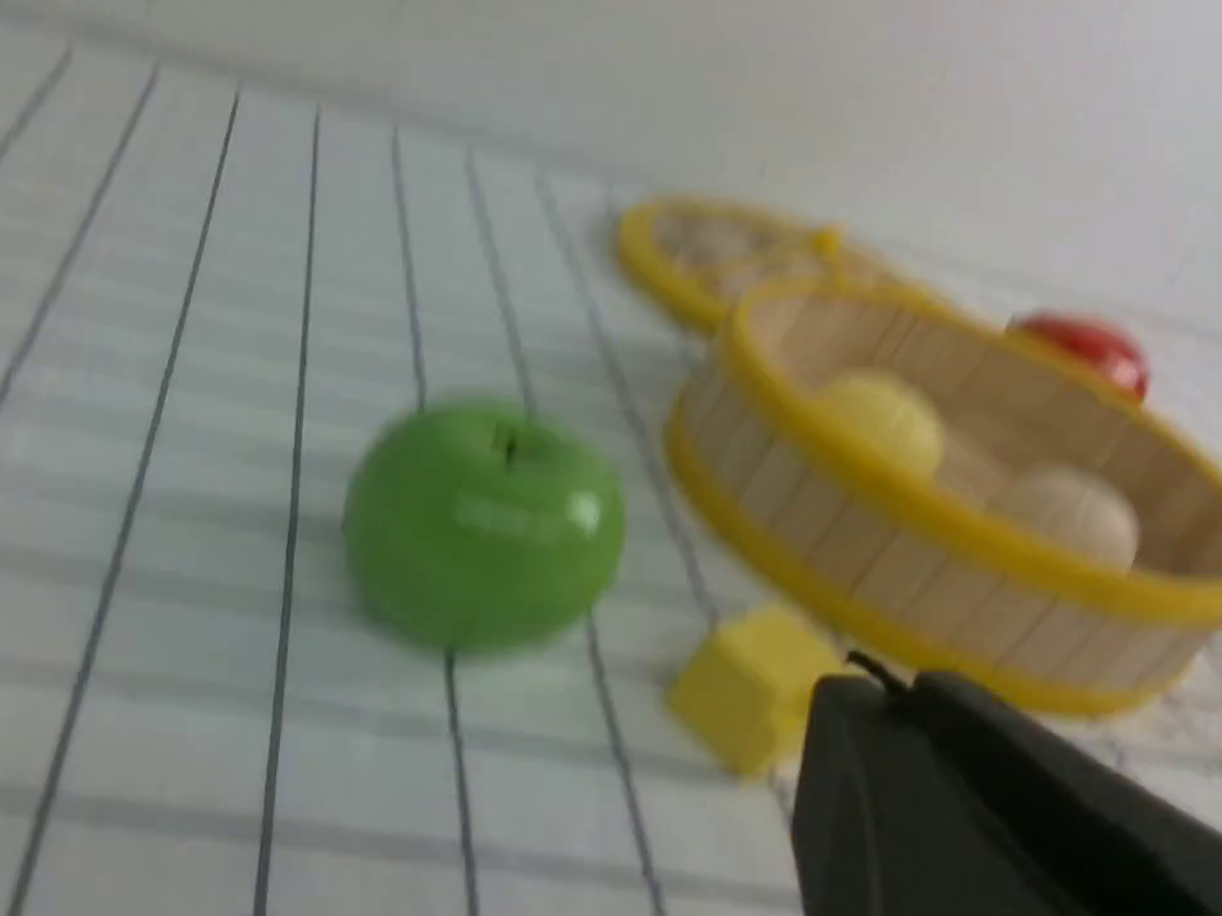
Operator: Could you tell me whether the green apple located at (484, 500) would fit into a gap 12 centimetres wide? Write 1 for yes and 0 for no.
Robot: 1
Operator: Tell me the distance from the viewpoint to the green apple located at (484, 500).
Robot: Approx. 29 centimetres
